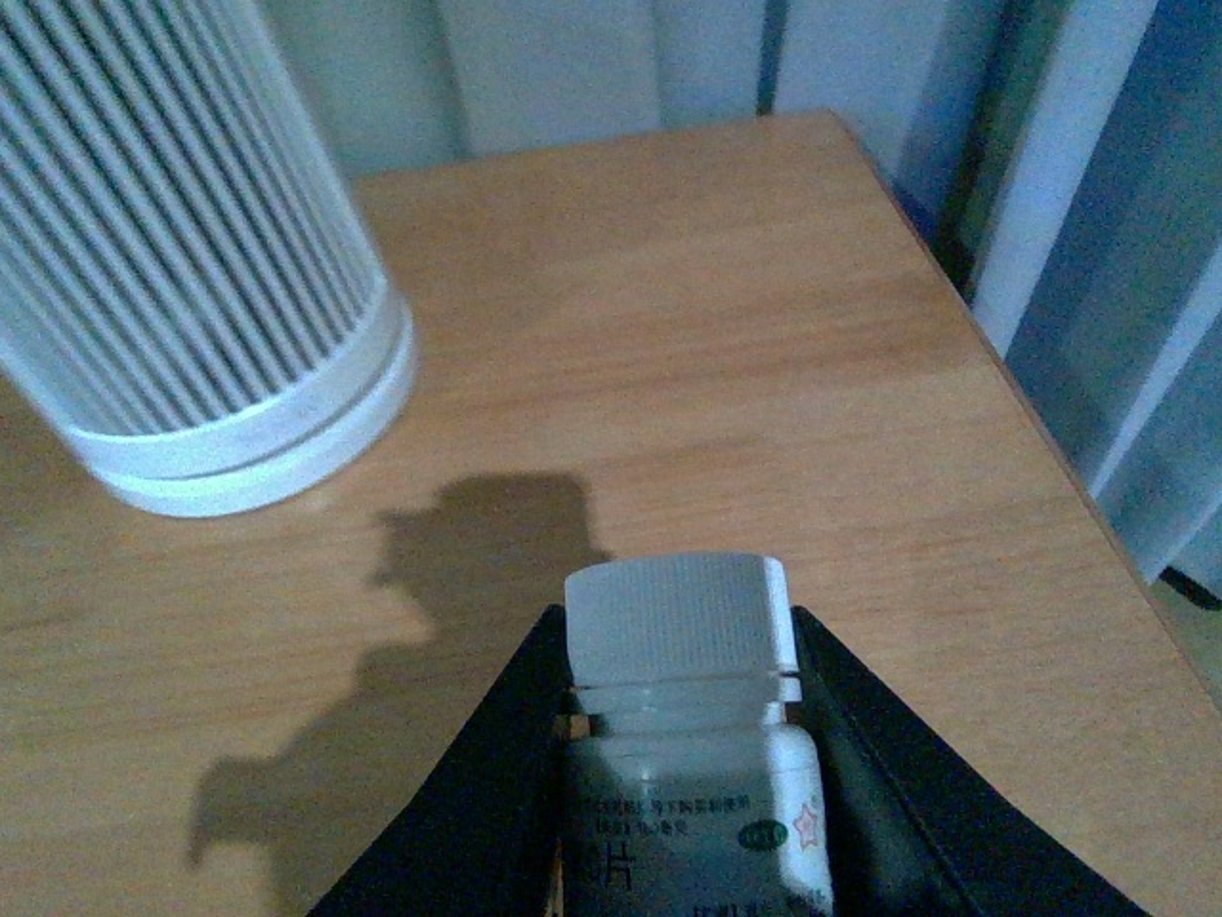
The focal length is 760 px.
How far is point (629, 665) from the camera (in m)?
0.08
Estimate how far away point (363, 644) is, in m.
0.20
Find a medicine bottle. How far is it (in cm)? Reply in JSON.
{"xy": [694, 788], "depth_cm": 7.3}
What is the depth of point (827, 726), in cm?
8.3
